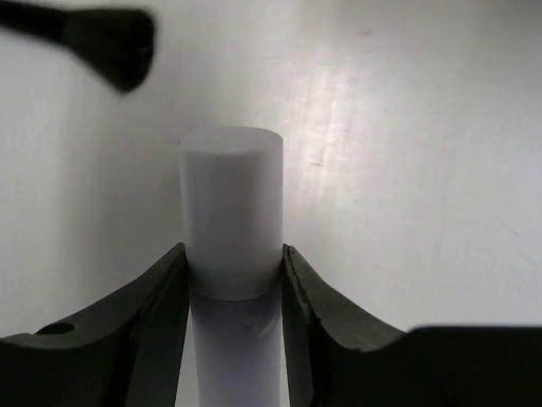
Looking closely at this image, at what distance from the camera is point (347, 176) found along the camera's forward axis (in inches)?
8.30

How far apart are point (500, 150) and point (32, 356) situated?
0.743 ft

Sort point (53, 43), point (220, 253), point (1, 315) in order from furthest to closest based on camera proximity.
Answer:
point (1, 315) > point (53, 43) > point (220, 253)

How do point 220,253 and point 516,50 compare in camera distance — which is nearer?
point 220,253

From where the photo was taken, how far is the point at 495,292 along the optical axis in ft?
0.750

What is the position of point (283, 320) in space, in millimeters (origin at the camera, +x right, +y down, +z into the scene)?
(4, 38, 133)

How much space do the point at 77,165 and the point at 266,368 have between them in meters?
0.136

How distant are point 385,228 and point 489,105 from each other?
0.079 meters

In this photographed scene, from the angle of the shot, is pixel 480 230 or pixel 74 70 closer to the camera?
pixel 74 70

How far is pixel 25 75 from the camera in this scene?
19.1 centimetres

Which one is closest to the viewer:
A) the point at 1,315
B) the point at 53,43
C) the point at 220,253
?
the point at 220,253

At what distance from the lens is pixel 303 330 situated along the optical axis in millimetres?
86

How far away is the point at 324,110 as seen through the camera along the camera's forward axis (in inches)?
8.03

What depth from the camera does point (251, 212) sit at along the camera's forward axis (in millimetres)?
112

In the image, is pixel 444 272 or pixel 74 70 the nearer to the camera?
pixel 74 70

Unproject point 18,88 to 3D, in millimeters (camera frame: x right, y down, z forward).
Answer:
(-121, -55, 192)

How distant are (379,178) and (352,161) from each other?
0.016 meters

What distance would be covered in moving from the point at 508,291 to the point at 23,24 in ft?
0.914

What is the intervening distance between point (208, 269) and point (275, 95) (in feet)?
0.362

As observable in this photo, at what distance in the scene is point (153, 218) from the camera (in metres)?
0.208

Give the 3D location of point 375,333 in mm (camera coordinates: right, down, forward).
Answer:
(19, 23, 74)

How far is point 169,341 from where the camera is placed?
0.339ft

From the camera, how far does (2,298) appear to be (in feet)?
0.691
